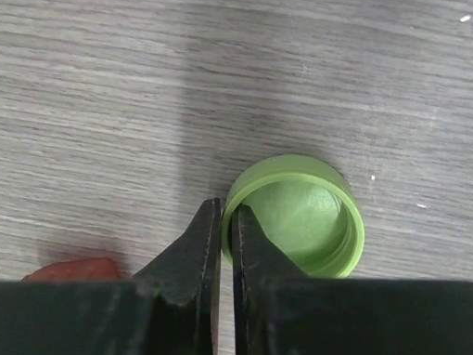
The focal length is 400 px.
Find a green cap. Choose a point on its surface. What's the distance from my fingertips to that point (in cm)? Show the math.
Where the fingertips would meet: at (225, 212), depth ≈ 14.9 cm
Green cap: at (293, 189), depth ≈ 14.5 cm
Forward = object depth - fingertip depth = 14.5 - 14.9 = -0.4 cm
Right of the fingertips ≈ 2.4 cm
Down from the fingertips ≈ -0.9 cm
Distance = √(forward² + right² + down²) = √((-0.4)² + 2.4² + (-0.9)²) = 2.6 cm
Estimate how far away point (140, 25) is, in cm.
13.3
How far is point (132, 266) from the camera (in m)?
0.17
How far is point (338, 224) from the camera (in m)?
0.15
